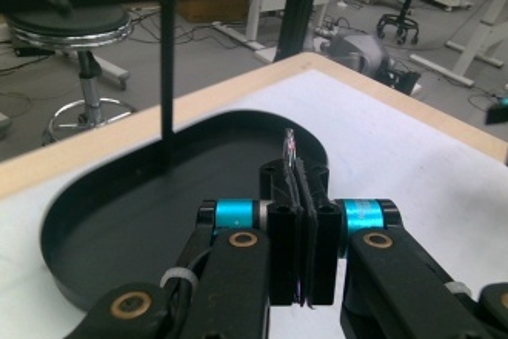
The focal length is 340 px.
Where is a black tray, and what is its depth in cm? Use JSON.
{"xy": [117, 227], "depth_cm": 29.6}
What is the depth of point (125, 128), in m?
0.427
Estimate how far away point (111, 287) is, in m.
0.256
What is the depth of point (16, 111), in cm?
134.7
